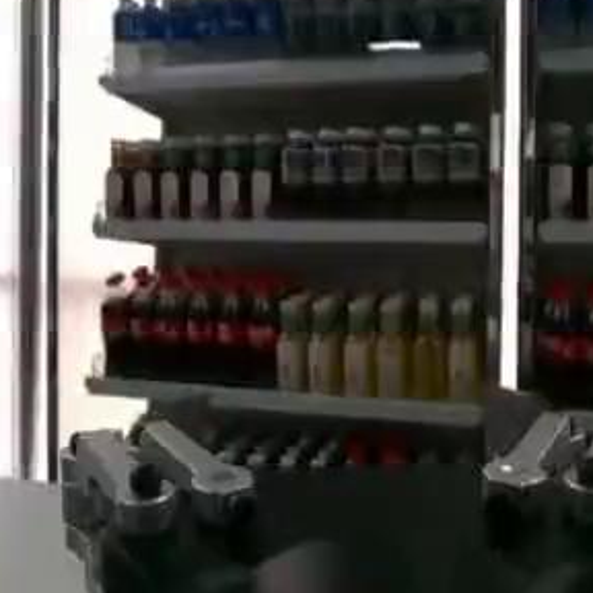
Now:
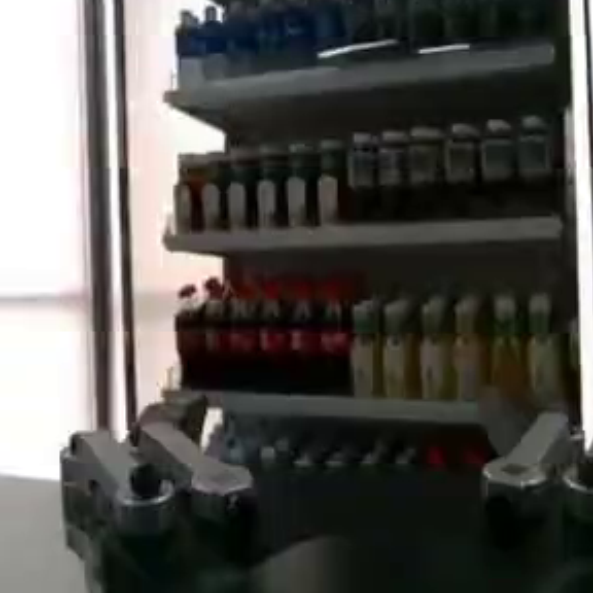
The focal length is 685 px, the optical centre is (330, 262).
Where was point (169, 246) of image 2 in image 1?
[98, 232]
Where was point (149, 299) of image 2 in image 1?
[72, 285]
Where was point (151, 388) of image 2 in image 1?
[73, 375]
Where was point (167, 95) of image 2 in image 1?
[102, 79]
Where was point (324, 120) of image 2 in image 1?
[260, 114]
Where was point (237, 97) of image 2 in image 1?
[175, 86]
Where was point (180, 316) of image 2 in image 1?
[107, 304]
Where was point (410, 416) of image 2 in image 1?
[335, 412]
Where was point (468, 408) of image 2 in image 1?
[393, 405]
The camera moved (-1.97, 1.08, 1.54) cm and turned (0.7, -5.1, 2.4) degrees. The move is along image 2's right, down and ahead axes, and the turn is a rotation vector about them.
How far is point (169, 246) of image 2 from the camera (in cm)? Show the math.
In image 1: (98, 232)
Lens distortion: small
Without the rotation = (98, 232) rotated by (-0.7, 5.1, -2.4) degrees = (163, 249)
Shift in x = 163 - 169 = -6 px, too small to triangulate
Depth ≈ 162.2 cm
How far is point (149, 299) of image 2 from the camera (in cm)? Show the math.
In image 1: (72, 285)
Lens distortion: small
Without the rotation = (72, 285) rotated by (-0.7, 5.1, -2.4) degrees = (141, 302)
Shift in x = 141 - 149 = -8 px, too small to triangulate
Depth ≈ 237.2 cm
